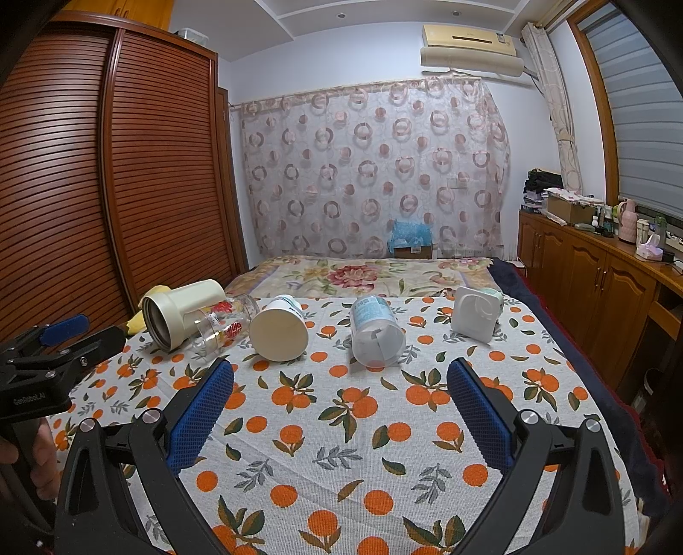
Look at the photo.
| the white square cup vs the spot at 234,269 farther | The spot at 234,269 |
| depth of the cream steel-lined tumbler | 0.330 m |
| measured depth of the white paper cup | 0.298 m |
